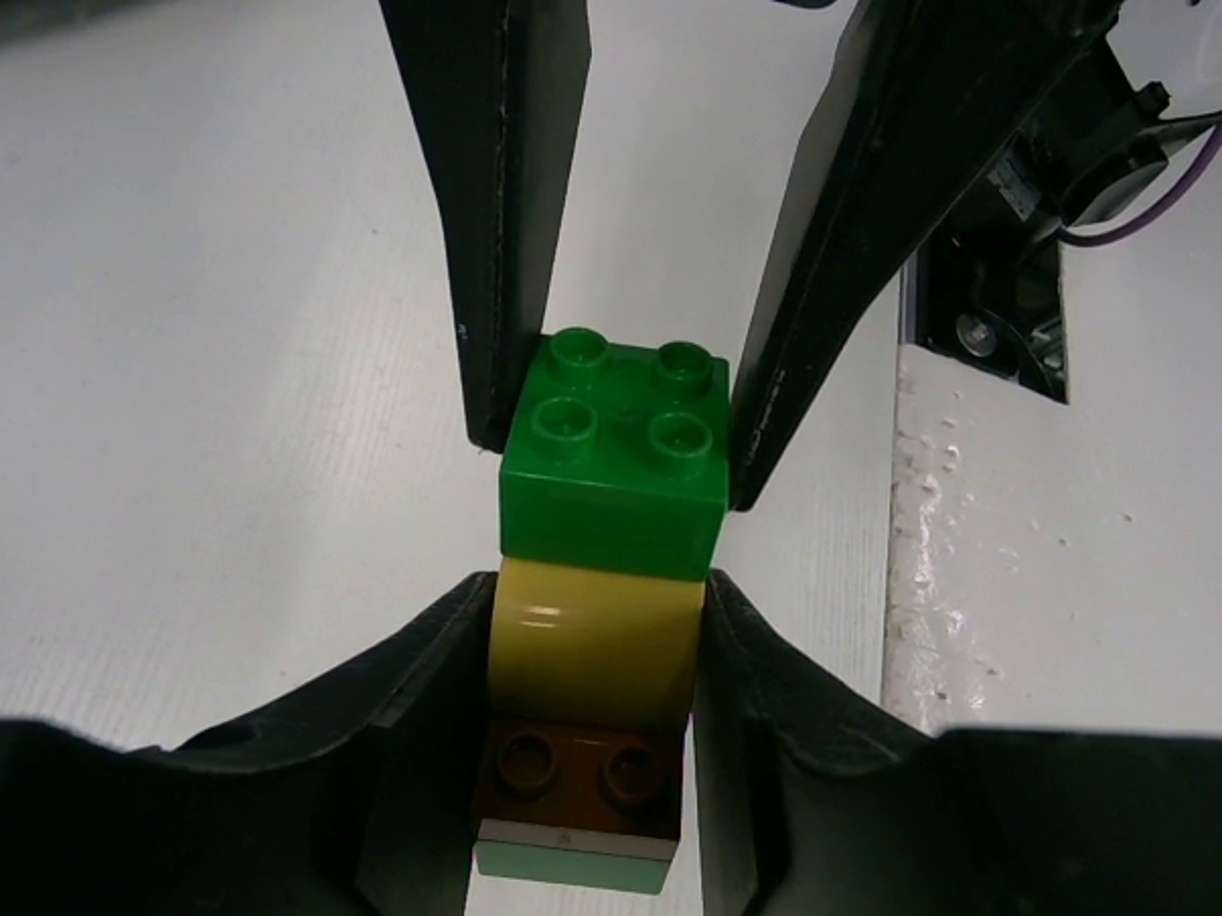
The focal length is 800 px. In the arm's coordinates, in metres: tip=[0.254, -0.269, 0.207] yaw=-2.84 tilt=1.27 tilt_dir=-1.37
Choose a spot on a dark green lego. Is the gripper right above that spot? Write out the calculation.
Dark green lego: at (613, 481)
Where the gripper would land: (586, 588)
Gap right in the image ≈ -0.011 m, ignoring height (the point only appears right of the landing spot because of the viewpoint)
Gap up in the image ≈ 0.002 m
Image right, in the arm's axes = (cos(yaw), sin(yaw)) = (cos(-2.84), sin(-2.84)) = (-0.955, -0.297)
Image up, in the arm's axes = (-sin(yaw), cos(yaw)) = (0.297, -0.955)
Move = gap right · image right + gap up · image up = -0.011 · (-0.955, -0.297) + 0.002 · (0.297, -0.955) = (0.011, 0.001) m
New position = tip + move = (0.254, -0.269) + (0.011, 0.001) = (0.265, -0.268) m
Length of the move = √(0.011² + 0.001²) = 0.011 m
Lined up (within 0.02 m)? 0.011 < 0.02, so yes
